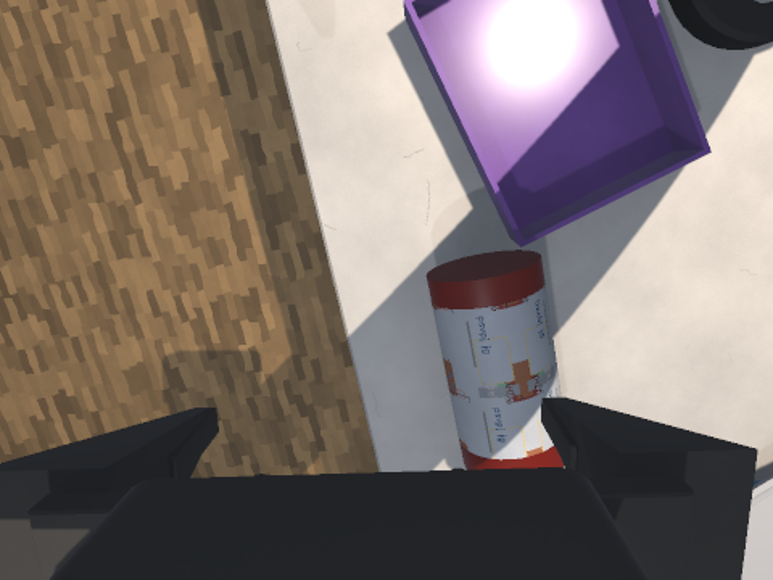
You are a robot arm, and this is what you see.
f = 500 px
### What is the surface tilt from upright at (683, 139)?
0°

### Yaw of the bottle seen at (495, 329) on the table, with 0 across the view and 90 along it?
78°

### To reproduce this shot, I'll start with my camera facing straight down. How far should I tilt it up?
15°

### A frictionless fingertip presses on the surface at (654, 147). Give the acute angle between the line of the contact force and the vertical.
1°

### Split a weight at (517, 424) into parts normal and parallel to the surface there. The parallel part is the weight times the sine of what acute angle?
2°

